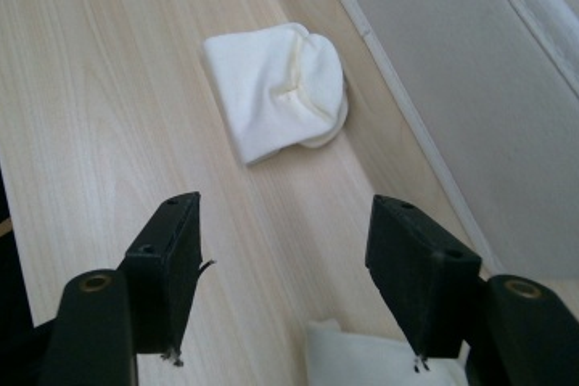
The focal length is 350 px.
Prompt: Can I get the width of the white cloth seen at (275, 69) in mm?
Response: A gripper closing on the white cloth seen at (275, 69) needs an opening of about 73 millimeters.

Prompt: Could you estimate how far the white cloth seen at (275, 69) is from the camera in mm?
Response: The distance from the camera to the white cloth seen at (275, 69) comes out to 214 millimeters.

